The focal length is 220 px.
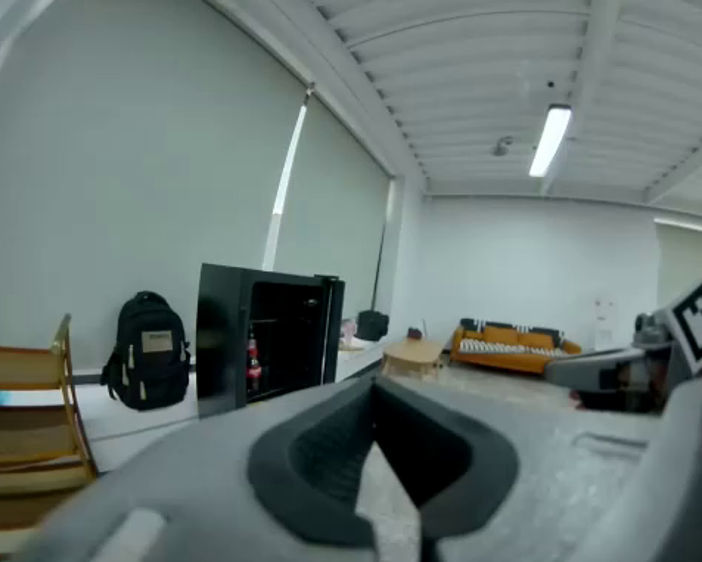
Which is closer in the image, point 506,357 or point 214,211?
point 214,211

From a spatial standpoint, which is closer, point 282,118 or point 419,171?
point 282,118

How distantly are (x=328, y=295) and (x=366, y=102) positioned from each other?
78.80 inches

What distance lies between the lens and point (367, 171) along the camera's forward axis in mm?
2404

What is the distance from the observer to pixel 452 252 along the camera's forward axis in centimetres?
341.3

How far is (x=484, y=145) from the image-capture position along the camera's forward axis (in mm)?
2196

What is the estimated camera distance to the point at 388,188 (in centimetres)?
290.6

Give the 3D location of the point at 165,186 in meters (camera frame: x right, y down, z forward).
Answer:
(-0.914, -0.447, 0.862)

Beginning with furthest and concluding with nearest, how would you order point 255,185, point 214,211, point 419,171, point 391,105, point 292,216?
point 419,171, point 391,105, point 292,216, point 255,185, point 214,211

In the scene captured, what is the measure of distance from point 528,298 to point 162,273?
13.360ft

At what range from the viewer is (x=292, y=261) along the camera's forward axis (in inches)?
65.46

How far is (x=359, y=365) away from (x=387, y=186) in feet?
7.582

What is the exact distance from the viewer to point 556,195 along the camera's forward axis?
2465 millimetres

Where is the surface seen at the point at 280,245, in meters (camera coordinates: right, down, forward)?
(-0.503, -0.251, 1.545)

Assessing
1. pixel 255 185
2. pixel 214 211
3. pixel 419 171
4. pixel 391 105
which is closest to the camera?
pixel 214 211

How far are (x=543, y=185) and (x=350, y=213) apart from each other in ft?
9.428

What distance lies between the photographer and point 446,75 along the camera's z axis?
1.376m

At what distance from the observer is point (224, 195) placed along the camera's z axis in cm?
114.2

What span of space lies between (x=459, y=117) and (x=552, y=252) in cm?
244.6

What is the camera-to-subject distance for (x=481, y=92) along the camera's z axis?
1.434m

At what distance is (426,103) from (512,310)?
305.0 centimetres

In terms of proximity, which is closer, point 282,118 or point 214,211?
point 214,211

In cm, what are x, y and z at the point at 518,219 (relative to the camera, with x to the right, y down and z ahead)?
(262.7, -95.2, 288.3)
